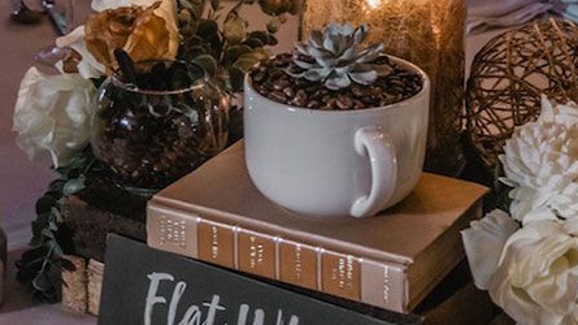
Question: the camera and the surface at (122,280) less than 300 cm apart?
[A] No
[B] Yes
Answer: [B]

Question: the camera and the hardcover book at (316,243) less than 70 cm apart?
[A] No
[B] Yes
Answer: [A]

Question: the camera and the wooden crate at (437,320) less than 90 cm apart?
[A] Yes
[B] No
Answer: [B]

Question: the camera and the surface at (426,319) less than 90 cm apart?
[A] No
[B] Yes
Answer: [A]

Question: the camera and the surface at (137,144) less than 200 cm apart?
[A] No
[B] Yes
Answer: [B]

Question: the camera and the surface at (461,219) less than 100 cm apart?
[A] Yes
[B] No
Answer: [B]

